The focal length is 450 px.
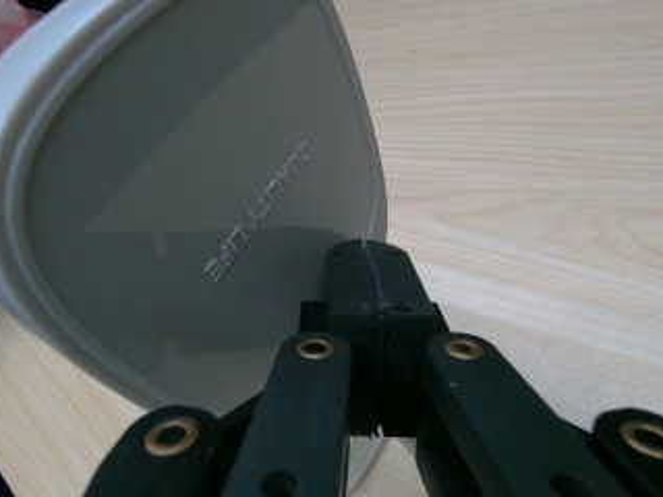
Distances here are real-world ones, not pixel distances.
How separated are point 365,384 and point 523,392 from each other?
2.9cm

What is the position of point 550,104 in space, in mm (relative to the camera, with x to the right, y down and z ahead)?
(140, -92, 288)

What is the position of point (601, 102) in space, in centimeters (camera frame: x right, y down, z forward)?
(16.3, -8.8, 27.2)

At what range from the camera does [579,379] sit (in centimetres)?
17.6

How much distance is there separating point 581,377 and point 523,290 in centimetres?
4.6

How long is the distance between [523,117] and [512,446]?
28.0 centimetres

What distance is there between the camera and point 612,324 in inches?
7.29

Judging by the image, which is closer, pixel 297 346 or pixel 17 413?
pixel 297 346

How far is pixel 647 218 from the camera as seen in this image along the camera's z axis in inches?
8.28

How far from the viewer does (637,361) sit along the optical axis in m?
0.173

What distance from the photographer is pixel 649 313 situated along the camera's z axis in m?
0.182

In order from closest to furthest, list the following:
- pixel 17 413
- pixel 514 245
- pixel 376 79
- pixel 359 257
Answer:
pixel 359 257
pixel 514 245
pixel 17 413
pixel 376 79

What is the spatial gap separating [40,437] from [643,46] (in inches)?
17.60

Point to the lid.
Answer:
(177, 208)

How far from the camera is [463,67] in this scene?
0.356 m

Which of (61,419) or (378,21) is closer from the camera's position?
(61,419)

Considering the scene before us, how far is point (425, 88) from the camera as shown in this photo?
13.98 inches

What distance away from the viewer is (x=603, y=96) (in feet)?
0.903
